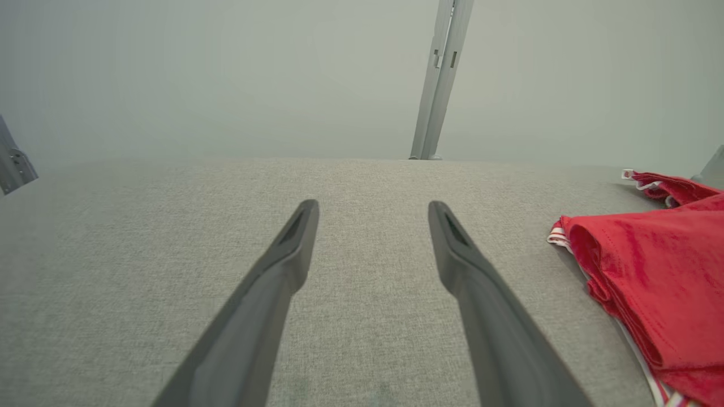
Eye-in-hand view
[INFO] the point at (655, 194) distance from viewpoint (inches): 15
[INFO] deeper of the point at (258, 355) and the point at (180, 53): point at (180, 53)
[INFO] the point at (361, 236) range from camera (inches): 10
[INFO] the point at (440, 19) camera distance (inches): 23
